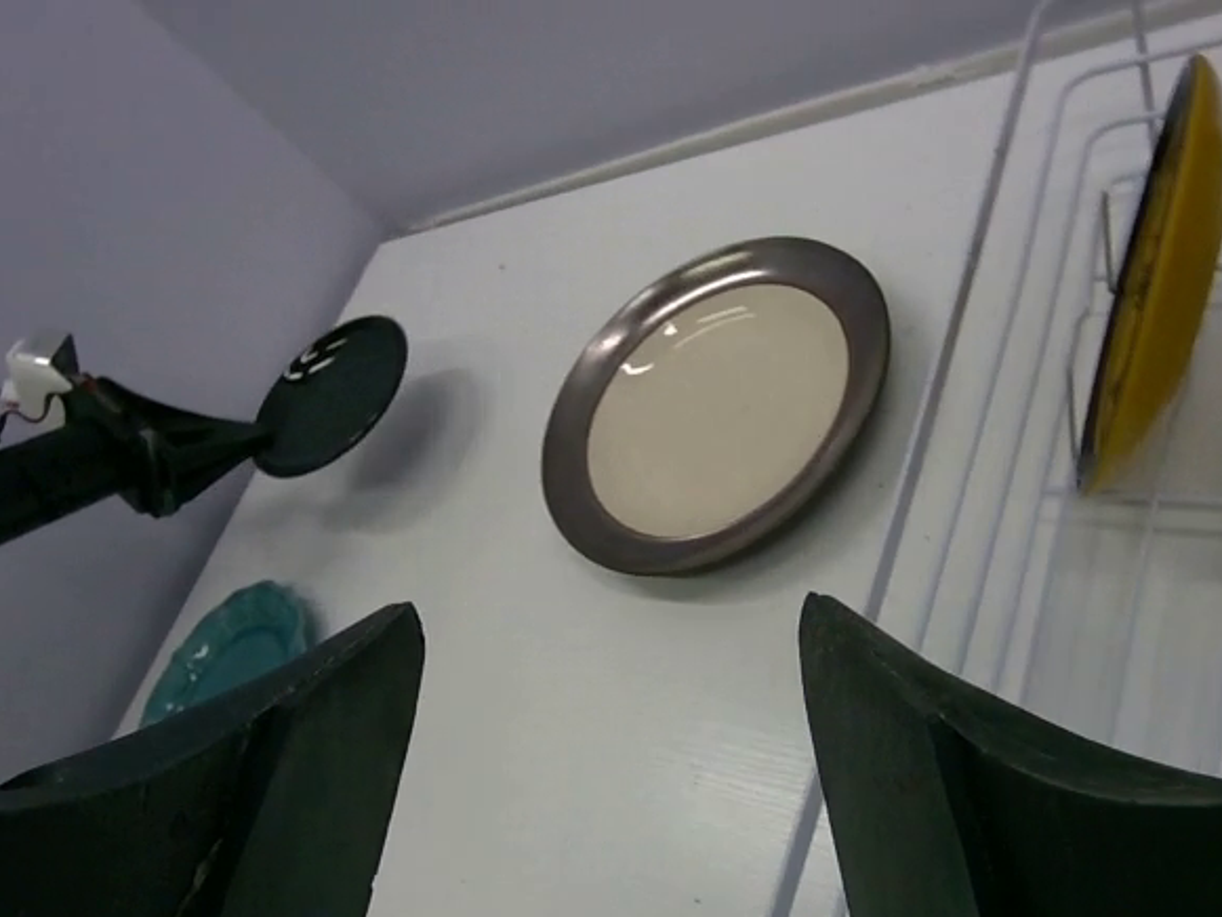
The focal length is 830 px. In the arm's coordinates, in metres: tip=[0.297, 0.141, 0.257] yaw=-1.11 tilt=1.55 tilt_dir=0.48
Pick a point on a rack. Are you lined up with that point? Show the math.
Rack: at (1132, 610)
Spot straight below the gripper: (978, 894)
Error right in the picture ≈ 0.084 m
Error up in the picture ≈ 0.088 m
Picture right, in the arm's axes = (cos(yaw), sin(yaw)) = (cos(-1.11), sin(-1.11)) = (0.445, -0.896)
Picture up, in the arm's axes = (-sin(yaw), cos(yaw)) = (0.896, 0.445)
Move = error right * picture right + error up * picture up = 0.084 * (0.445, -0.896) + 0.088 * (0.896, 0.445) = (0.116, -0.036) m
Goal = tip + move = (0.297, 0.141) + (0.116, -0.036) = (0.413, 0.105) m
Distance to move = sqrt(0.116^2 + (-0.036)^2) = 0.121 m
Lined up (within 0.02 m)? 0.121 >= 0.02, so no
